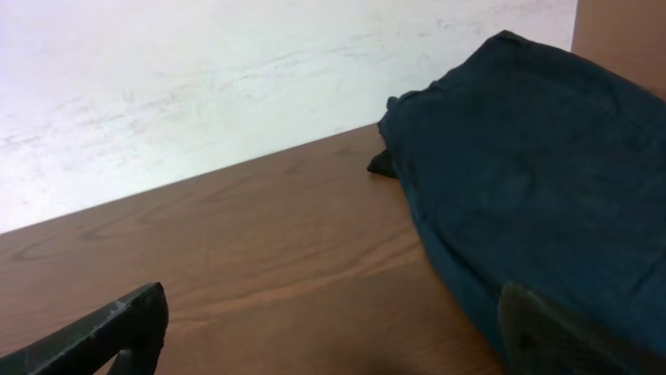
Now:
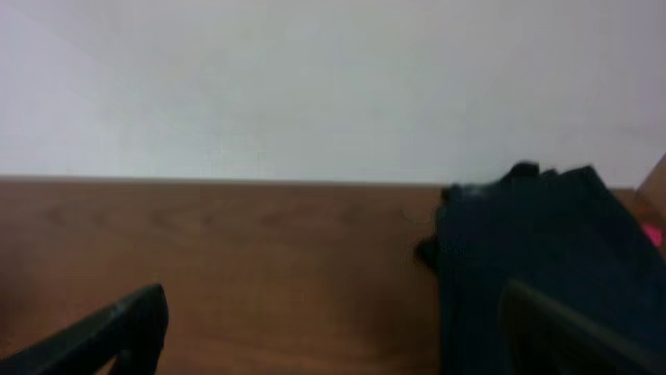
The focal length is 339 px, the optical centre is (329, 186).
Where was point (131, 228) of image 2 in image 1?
[58, 252]
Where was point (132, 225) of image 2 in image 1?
[60, 249]
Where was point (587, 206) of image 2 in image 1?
[514, 58]
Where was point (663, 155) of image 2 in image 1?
[573, 25]
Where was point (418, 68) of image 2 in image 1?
out of view
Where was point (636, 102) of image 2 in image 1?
out of view
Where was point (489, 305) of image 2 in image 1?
[451, 166]
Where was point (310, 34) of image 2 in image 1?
out of view
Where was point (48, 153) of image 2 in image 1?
out of view
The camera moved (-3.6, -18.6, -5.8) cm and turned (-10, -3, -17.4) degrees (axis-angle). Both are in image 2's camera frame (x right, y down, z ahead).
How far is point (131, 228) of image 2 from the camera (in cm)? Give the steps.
Match in image 1: (58, 252)
Lens distortion: small
With the camera's turn undone = (58, 252) rotated by (10, 3, 17.4) degrees = (87, 114)
Shift in y = 114 - 228 = -114 px
Pixels from centre = 114 - 186 = -72 px
Depth = (focal length * move down - pixels from centre * move ahead) / shift = (339 * (-18.6) - (-72) * (-5.8)) / (-114) = (-6305.4 - 417.6) / (-114) = -6723 / (-114) = 59.0 cm
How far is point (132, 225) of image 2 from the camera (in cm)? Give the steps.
Match in image 1: (60, 249)
Lens distortion: small
With the camera's turn undone = (60, 249) rotated by (10, 3, 17.4) degrees = (89, 111)
Shift in y = 111 - 225 = -114 px
Pixels from centre = 111 - 186 = -75 px
Depth = (focal length * move down - pixels from centre * move ahead) / shift = (339 * (-18.6) - (-75) * (-5.8)) / (-114) = (-6305.4 - 435) / (-114) = -6740.4 / (-114) = 59.1 cm
